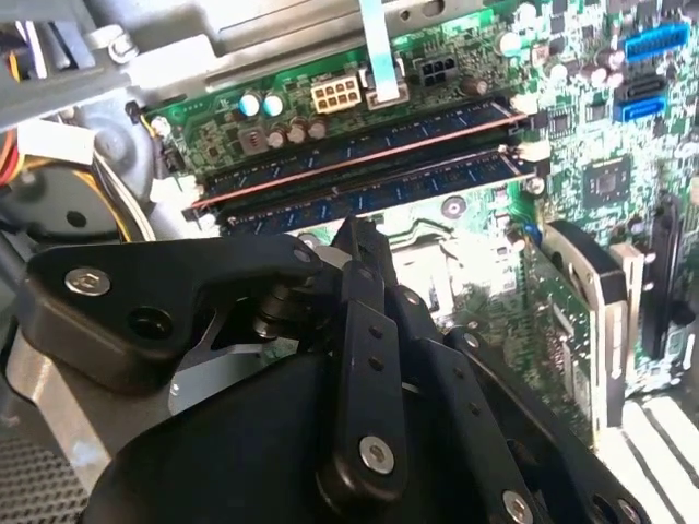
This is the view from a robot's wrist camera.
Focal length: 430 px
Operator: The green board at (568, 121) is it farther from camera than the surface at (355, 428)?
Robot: yes
